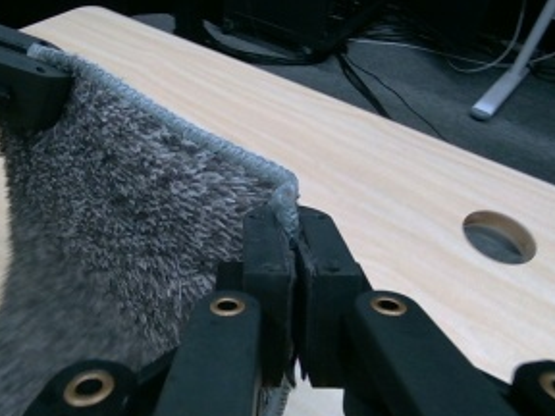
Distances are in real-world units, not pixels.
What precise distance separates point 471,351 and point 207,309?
0.225m

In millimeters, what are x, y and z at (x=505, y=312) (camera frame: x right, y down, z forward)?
(140, 65, 266)

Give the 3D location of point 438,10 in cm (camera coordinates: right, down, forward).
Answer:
(63.7, -78.7, 171.5)

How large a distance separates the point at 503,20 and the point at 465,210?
1901 mm

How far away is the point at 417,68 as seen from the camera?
71.76 inches

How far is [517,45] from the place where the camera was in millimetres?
1882

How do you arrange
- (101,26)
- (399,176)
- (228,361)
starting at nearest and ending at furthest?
(228,361) → (399,176) → (101,26)

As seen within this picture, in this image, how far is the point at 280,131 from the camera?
37.6 centimetres

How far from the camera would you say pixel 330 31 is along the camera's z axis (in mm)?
1763

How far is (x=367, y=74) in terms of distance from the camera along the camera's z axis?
1.752m

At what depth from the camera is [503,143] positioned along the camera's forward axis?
59.01 inches

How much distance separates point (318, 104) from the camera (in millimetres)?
410

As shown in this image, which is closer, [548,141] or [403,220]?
[403,220]

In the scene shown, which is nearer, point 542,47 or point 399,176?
point 399,176

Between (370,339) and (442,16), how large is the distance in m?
1.929

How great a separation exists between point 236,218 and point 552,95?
2.027 metres

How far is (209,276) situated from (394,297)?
0.062m

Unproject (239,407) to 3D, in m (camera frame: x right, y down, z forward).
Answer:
(-0.005, 0.024, 0.050)

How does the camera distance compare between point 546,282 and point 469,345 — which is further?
point 546,282

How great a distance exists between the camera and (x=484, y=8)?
61.67 inches

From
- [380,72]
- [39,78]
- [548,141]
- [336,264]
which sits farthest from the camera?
[380,72]

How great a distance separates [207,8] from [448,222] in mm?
1760

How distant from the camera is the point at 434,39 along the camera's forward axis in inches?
78.69
